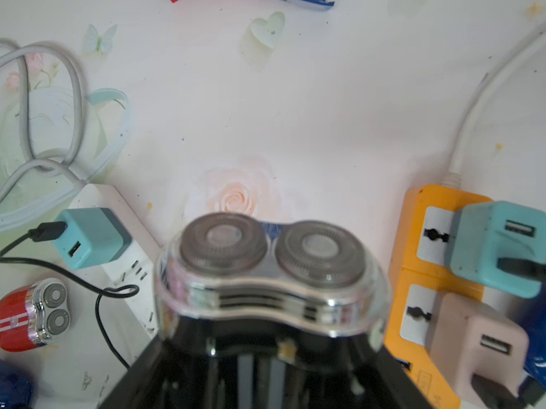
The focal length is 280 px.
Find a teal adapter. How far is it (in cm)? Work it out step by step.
Pixel: (497, 229)
Edge pixels: (489, 286), (509, 202)
Apparent size = √((509 - 489)² + (286 - 202)²) = 86 px
True size ≈ 4.0 cm
Depth = focal length × true size / apparent size = 280 × 4.0 / 86 = 13.0 cm
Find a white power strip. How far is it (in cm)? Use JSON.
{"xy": [129, 269], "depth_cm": 24.4}
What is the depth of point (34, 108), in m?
0.33
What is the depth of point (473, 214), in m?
0.15
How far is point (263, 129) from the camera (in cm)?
25.6
